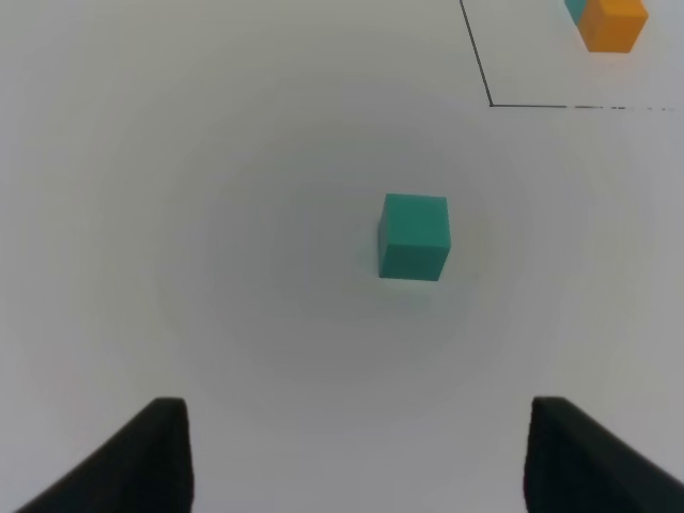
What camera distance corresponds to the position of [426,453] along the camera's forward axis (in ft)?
1.17

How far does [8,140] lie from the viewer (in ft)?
1.49

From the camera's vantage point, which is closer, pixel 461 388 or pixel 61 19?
pixel 461 388

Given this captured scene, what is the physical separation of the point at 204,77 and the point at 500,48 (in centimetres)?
26.3

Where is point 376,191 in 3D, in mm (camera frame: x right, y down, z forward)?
(21, -50, 467)

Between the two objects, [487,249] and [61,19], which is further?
[61,19]

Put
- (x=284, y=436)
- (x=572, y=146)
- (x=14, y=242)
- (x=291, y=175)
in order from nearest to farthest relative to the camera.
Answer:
(x=284, y=436), (x=14, y=242), (x=291, y=175), (x=572, y=146)

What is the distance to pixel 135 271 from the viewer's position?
0.40 m

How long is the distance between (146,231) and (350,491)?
0.685 ft

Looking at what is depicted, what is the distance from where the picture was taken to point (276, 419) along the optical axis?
35.7 cm

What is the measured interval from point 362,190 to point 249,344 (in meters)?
0.15

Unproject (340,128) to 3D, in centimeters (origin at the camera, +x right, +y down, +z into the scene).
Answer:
(-0.6, -10.2, 50.1)

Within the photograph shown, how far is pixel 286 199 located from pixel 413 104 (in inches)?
5.82

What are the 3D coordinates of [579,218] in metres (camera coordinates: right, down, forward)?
(0.169, -0.031, 0.474)

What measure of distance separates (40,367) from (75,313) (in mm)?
37

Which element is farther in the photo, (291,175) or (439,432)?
(291,175)

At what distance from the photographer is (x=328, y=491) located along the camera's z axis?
0.34 metres

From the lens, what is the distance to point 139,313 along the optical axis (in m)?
0.39

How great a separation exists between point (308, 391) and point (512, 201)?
215mm

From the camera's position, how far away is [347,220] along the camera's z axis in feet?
1.47

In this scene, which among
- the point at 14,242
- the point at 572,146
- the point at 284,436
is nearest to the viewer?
the point at 284,436

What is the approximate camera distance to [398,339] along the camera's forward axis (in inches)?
15.58

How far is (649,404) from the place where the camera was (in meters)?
0.39
